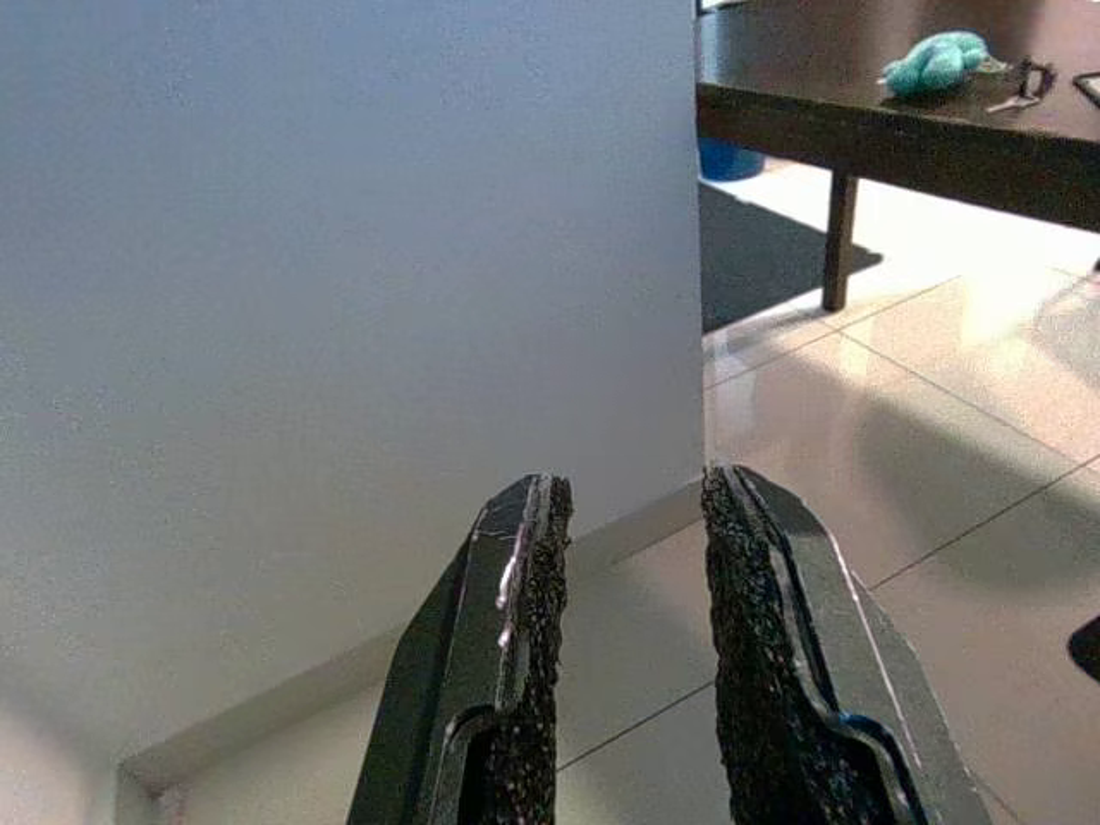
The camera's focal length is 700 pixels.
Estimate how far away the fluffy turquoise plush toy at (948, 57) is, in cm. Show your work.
Actual span ≈ 9.7 cm
Edge pixels: (889, 87), (983, 40)
Apparent span = √((983 − 889)² + (87 − 40)²) = 105 px
Depth = focal length × actual span ÷ apparent span = 700 × 9.7 ÷ 105 = 64.7 cm
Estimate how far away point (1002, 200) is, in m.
0.58
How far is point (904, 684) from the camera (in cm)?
6.9
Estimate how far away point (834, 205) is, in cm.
134.2
